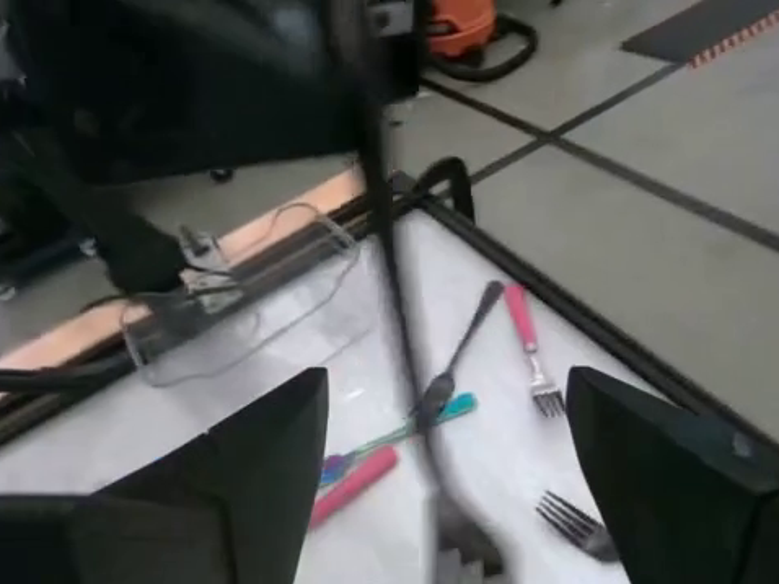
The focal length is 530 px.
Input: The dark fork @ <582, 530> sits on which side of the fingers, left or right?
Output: Right.
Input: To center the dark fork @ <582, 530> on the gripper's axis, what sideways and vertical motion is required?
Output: 5.4 inches right, 10.3 inches down.
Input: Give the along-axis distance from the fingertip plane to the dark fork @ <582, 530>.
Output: 8.9 inches.
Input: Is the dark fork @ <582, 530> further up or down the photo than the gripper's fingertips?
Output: Down.
